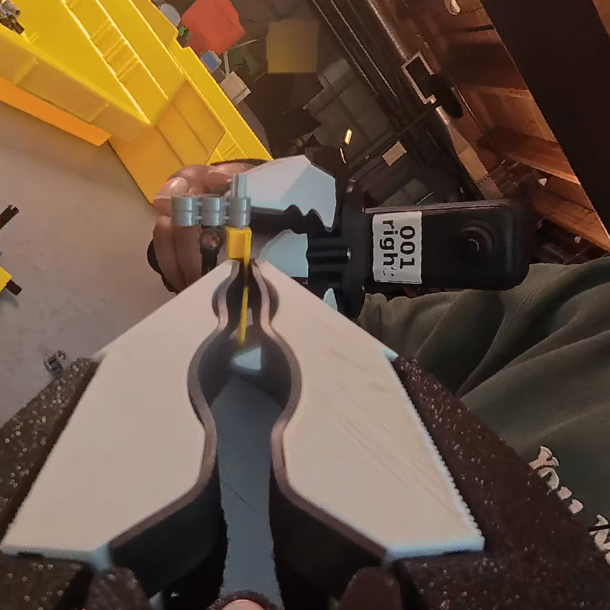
What's the depth to the spot at pixel (x=64, y=546)?
about 61 millimeters

What's the depth to the spot at pixel (x=153, y=579)?
about 67 millimeters

What's the depth to the spot at pixel (x=408, y=244)?
about 285 millimeters

What's the depth to the spot at pixel (x=495, y=474)?
about 77 millimeters

What's the depth to the spot at pixel (x=283, y=151)?
about 4267 millimeters

What's the depth to the spot at pixel (x=214, y=186)?
about 261 millimeters

